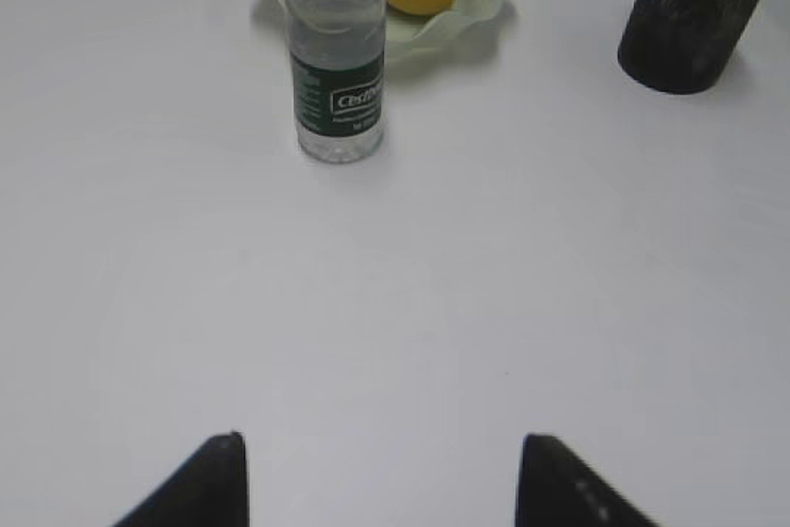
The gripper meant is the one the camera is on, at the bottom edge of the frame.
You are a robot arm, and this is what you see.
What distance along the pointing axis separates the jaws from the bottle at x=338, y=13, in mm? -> 329 millimeters
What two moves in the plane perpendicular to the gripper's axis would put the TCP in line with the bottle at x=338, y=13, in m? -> Left: 0.020 meters, then up: 0.077 meters
